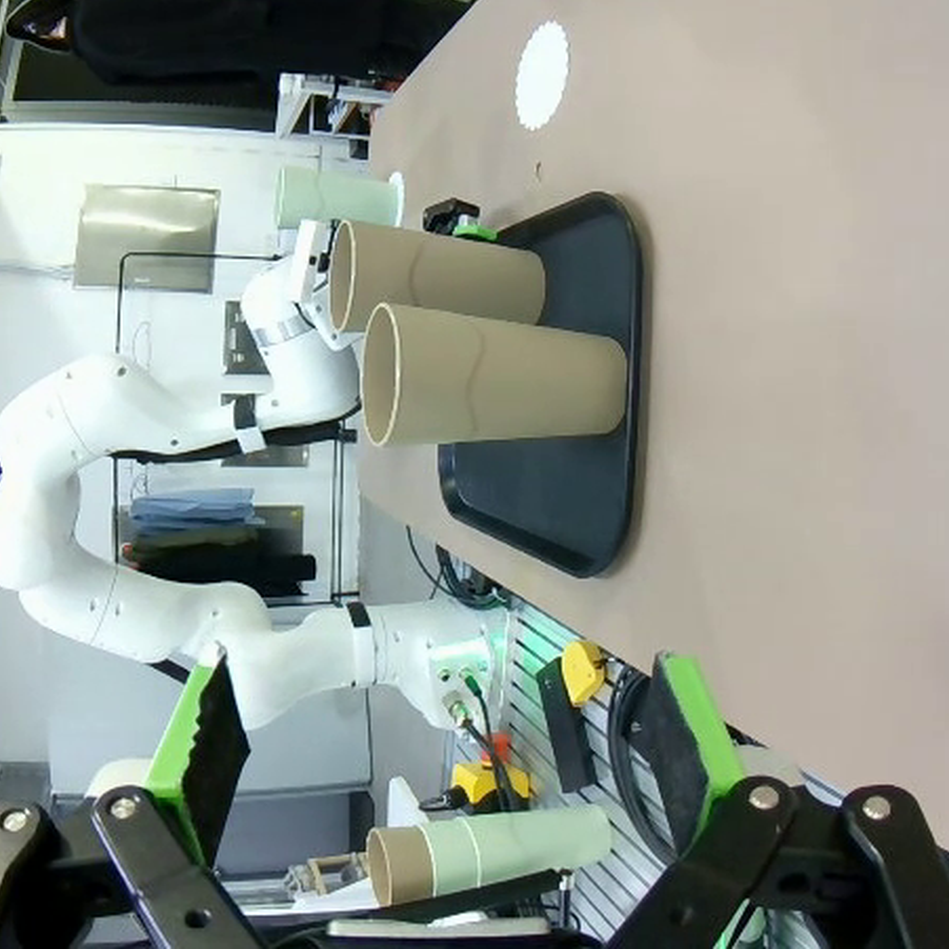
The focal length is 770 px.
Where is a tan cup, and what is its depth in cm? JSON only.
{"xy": [377, 264], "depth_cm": 54.6}
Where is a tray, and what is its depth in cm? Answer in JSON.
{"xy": [552, 497], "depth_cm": 57.7}
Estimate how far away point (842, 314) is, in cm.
31.0
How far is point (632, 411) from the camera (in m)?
0.46
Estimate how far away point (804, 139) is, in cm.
32.2
